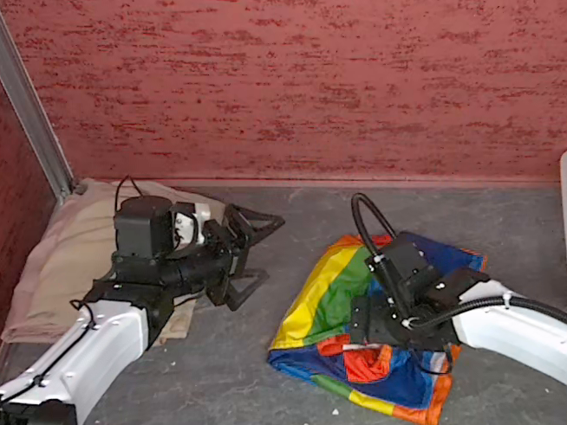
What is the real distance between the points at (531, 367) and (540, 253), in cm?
56.7
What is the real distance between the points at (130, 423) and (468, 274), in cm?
55.5
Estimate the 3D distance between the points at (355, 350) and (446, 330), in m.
0.294
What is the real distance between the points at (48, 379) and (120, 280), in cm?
21.9
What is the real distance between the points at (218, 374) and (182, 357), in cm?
6.7
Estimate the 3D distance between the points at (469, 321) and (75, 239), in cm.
71.3
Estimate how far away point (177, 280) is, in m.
0.750
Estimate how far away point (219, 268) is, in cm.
78.5
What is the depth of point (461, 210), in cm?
121.3
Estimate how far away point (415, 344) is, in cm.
86.2
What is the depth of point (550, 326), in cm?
59.4
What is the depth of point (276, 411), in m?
0.939
